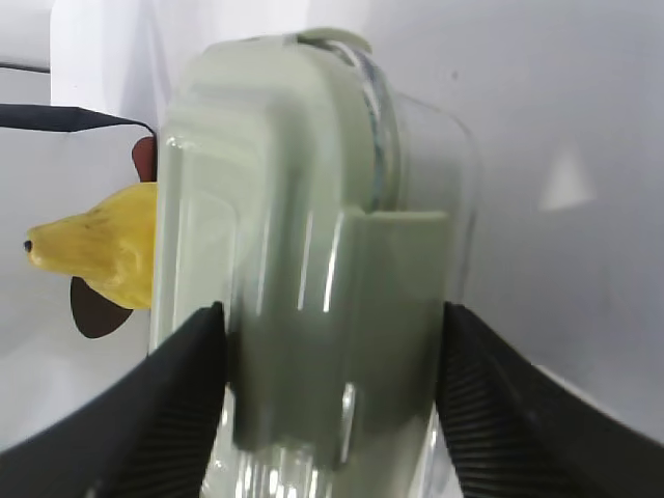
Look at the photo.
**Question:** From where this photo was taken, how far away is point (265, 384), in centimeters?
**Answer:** ~10.3 centimeters

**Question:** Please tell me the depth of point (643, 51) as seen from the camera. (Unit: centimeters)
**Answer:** ~10.4 centimeters

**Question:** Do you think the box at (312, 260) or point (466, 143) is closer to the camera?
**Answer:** The box at (312, 260)

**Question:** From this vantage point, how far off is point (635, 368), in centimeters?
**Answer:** ~10.6 centimeters

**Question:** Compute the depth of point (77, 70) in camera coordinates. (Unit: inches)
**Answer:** ~24.4 inches

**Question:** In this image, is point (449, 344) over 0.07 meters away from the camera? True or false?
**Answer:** True

